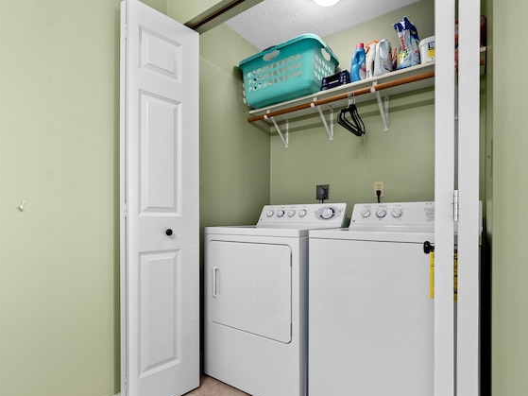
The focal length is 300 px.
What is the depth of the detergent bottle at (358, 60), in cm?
207.8
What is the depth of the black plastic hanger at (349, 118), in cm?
216.0
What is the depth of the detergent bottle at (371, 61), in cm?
200.8
